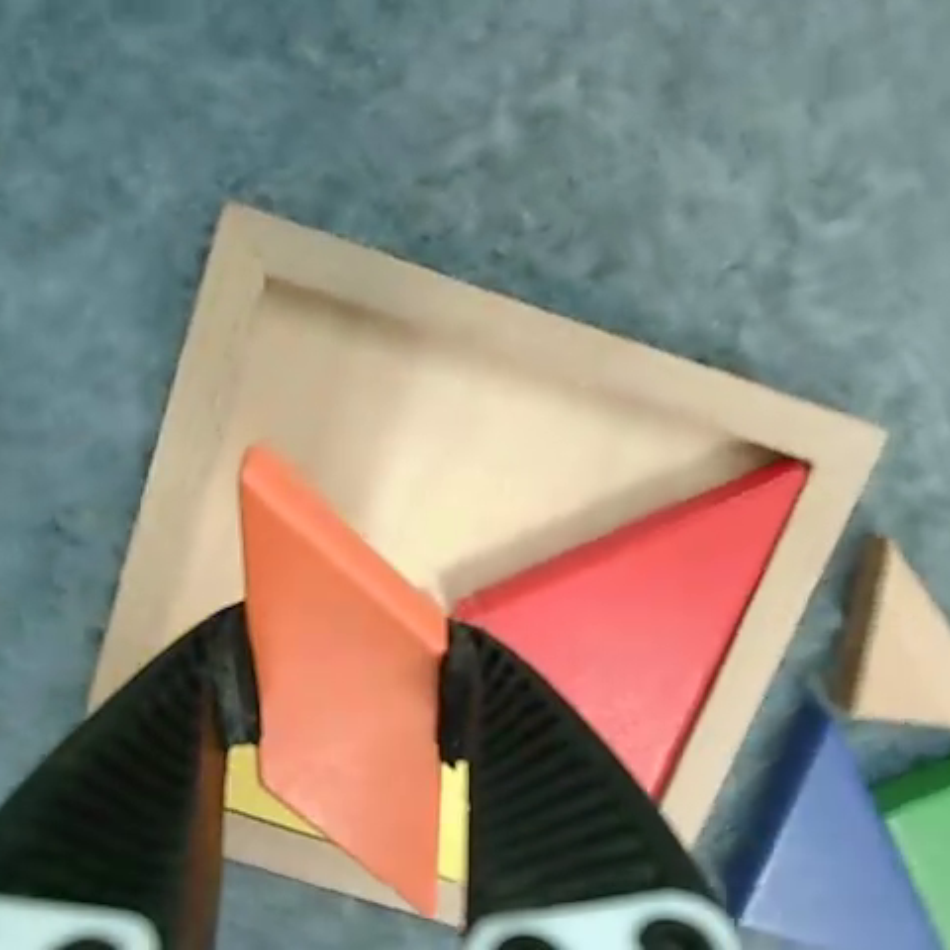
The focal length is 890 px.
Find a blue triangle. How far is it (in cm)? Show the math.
Location: (822, 879)
Endpoints: (729, 892), (882, 820)
Apparent size = √((882 - 729)² + (892 - 820)²) = 169 px
Real size ≈ 3.2 cm
Distance from the camera = focal length × real size / apparent size = 890 × 3.2 / 169 = 16.9 cm
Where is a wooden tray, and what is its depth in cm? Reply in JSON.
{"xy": [477, 430], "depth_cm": 16.4}
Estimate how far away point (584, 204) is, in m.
0.158
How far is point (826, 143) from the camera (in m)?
0.154
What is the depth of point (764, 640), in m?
0.164
